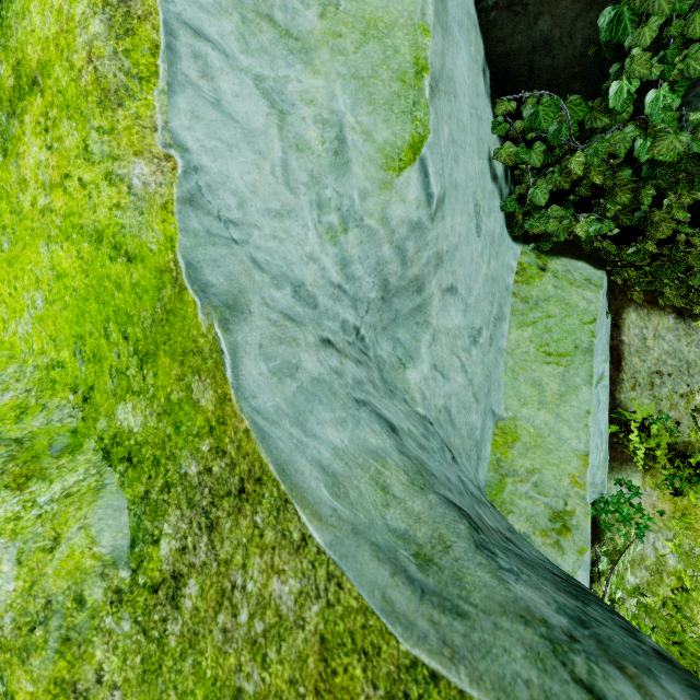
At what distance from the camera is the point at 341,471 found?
1020 millimetres

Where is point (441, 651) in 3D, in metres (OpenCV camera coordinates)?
(0.17, 0.57, 0.66)

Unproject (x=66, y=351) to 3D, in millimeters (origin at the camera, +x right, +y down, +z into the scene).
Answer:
(-1034, 6, 1275)

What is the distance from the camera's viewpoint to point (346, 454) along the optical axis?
1091 millimetres

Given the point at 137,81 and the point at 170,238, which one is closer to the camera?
the point at 170,238

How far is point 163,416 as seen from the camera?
1063mm

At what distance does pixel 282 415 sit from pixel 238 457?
166 millimetres

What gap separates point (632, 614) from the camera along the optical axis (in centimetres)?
332

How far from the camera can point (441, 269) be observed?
76.4 inches

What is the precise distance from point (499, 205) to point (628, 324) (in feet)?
7.20

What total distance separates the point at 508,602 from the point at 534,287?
2.73 m

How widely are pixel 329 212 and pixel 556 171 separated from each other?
1827 millimetres

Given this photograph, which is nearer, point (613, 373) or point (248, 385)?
point (248, 385)

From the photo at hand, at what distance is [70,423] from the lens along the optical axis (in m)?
1.17

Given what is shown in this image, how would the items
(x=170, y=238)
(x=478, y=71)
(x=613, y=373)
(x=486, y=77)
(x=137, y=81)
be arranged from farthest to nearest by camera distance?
(x=613, y=373) → (x=486, y=77) → (x=478, y=71) → (x=137, y=81) → (x=170, y=238)

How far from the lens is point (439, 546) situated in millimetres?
925

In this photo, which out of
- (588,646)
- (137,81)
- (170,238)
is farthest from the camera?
(137,81)

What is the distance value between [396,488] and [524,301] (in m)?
2.46

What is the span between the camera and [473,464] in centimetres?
215

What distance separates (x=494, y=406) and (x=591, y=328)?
1.15 meters

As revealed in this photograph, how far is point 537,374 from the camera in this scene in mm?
2773

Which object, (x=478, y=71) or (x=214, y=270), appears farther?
(x=478, y=71)

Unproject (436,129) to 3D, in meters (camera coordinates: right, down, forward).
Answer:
(0.41, -1.04, 1.65)
